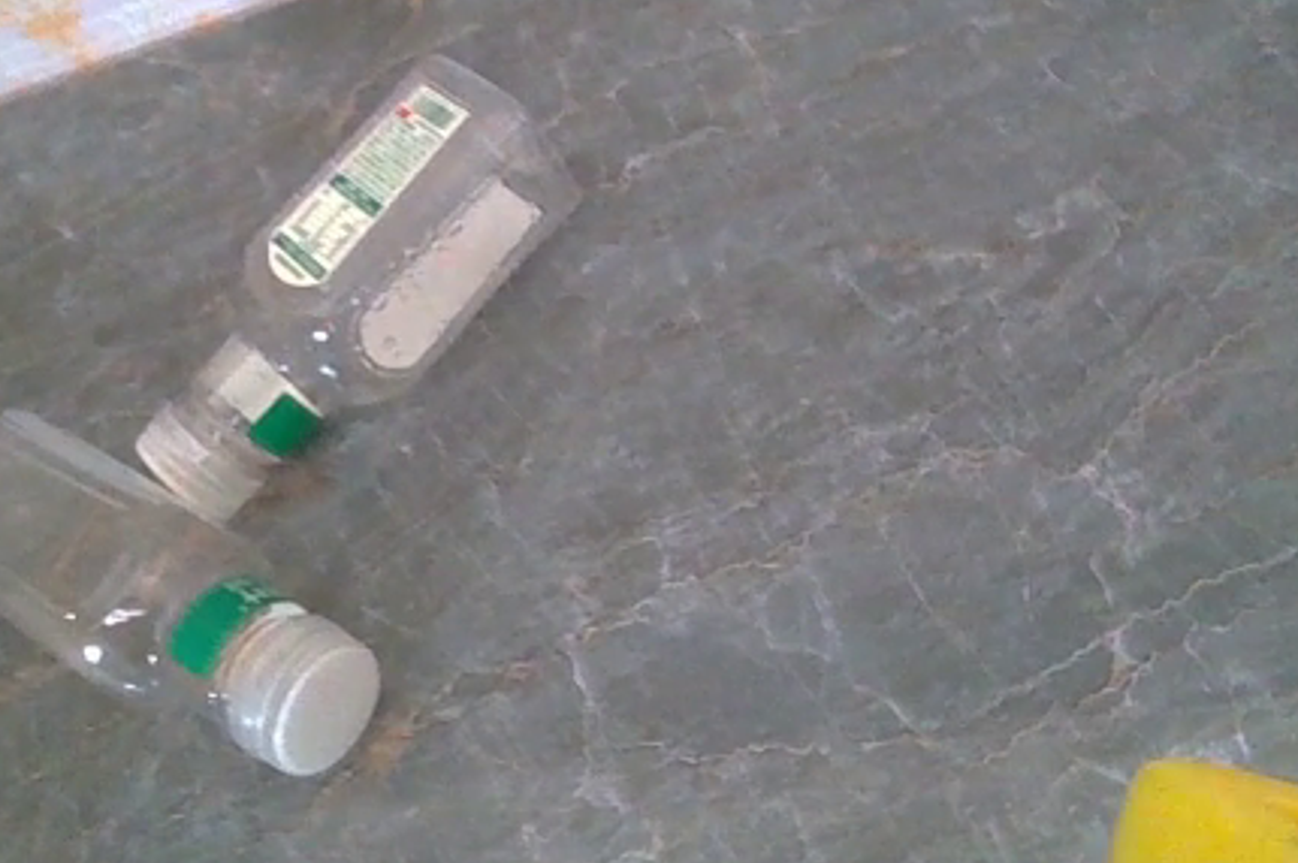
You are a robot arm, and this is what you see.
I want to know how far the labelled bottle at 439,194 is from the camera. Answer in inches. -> 14.3 in.
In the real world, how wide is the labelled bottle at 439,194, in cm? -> 6.7 cm.
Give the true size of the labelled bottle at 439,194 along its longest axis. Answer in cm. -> 16.0 cm.
